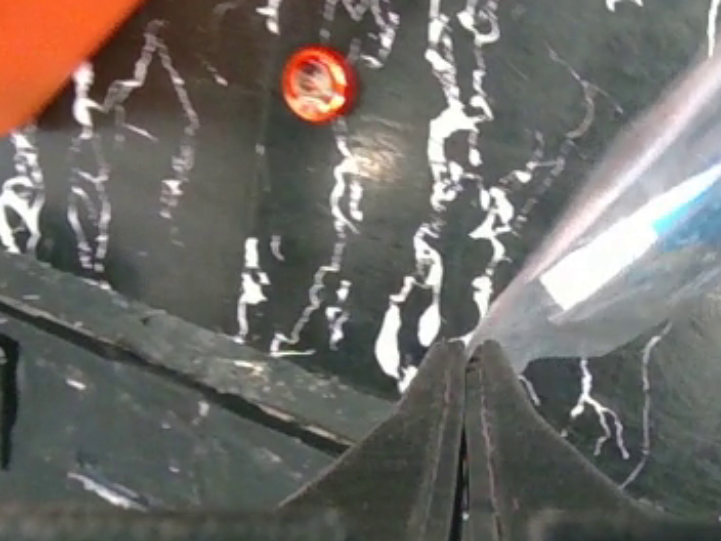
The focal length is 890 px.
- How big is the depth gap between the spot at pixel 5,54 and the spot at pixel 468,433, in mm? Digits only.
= 234
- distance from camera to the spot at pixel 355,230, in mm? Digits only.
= 327
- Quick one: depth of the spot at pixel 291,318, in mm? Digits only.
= 351
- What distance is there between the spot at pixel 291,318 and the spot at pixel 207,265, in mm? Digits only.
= 44
